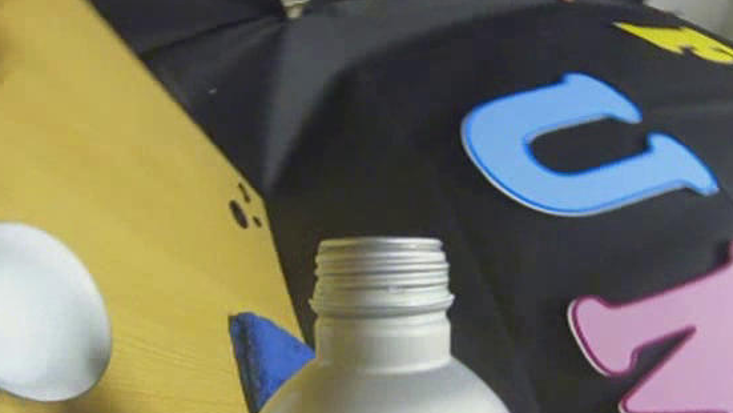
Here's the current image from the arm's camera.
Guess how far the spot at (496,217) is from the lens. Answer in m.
0.49
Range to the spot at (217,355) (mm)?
347
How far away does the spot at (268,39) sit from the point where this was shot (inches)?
23
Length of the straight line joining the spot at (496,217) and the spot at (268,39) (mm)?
434
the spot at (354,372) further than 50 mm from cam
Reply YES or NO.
YES
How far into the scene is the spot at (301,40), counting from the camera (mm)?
571
